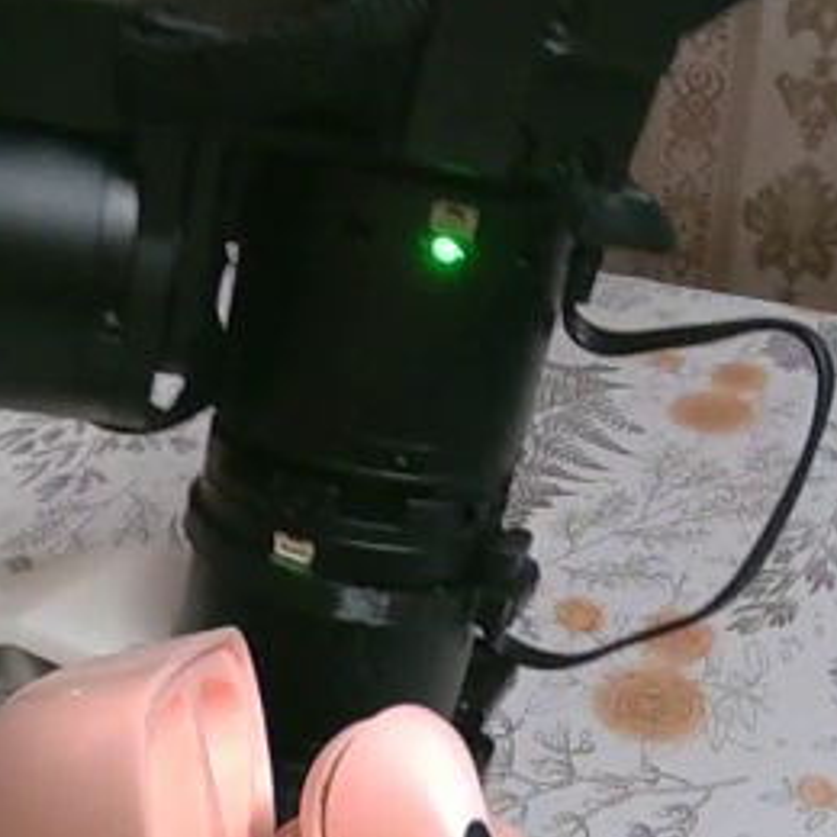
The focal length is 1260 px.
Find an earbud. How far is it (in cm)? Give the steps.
Position in the image: (391, 796)
Opposite edges: (312, 772), (481, 795)
Apparent size = √((481 - 312)² + (795 - 772)²) = 171 px
Real size ≈ 1.3 cm
Depth = focal length · real size / apparent size = 1260 · 1.3 / 171 = 9.6 cm
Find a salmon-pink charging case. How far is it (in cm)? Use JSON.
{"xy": [133, 732], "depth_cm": 7.1}
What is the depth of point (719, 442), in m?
0.59
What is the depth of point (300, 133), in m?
0.18
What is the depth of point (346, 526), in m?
0.21
